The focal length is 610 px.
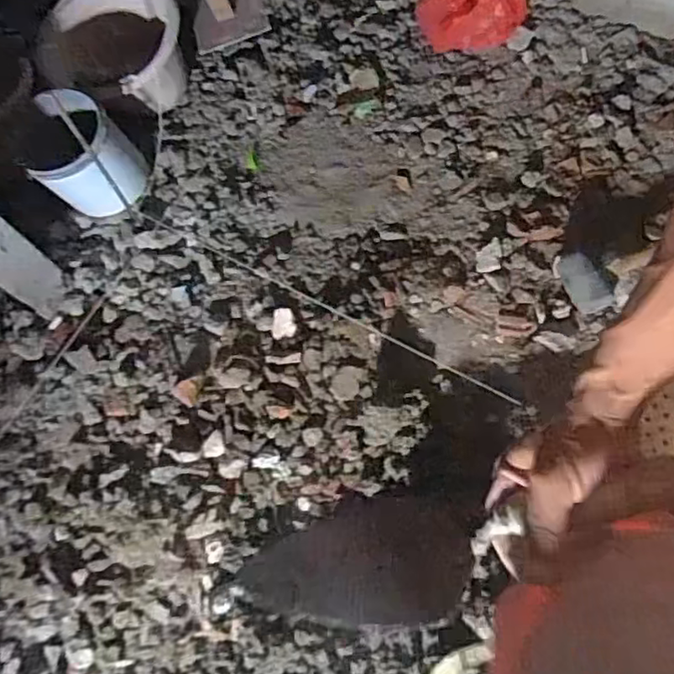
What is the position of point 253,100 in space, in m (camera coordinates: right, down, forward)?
(-0.156, -0.447, 1.130)

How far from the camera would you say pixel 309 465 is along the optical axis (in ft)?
2.957

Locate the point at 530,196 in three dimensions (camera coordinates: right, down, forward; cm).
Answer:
(33.2, -24.0, 99.9)

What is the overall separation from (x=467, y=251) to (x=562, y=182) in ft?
0.710

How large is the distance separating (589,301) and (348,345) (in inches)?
14.57

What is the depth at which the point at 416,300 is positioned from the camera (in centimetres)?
95.9

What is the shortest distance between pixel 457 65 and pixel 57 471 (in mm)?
950

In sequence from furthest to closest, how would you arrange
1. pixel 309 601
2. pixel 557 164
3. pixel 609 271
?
pixel 557 164 → pixel 609 271 → pixel 309 601

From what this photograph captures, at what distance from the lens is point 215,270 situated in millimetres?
1033

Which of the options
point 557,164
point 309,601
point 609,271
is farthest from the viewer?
point 557,164

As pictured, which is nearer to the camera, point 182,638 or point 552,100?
point 182,638

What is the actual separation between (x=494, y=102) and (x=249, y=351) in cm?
63.3

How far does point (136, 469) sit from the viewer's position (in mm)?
918

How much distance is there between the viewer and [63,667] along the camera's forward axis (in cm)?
84.6

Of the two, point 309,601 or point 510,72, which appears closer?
point 309,601

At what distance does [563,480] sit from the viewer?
39.1 cm

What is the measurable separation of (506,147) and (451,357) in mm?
410

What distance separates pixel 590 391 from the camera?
396 mm

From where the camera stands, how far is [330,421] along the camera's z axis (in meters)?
0.921

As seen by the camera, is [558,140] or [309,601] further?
[558,140]

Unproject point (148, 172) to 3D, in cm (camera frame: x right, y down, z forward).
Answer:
(-32.3, -28.8, 107.5)

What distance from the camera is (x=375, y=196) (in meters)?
1.038

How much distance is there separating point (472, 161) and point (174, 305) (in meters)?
0.562
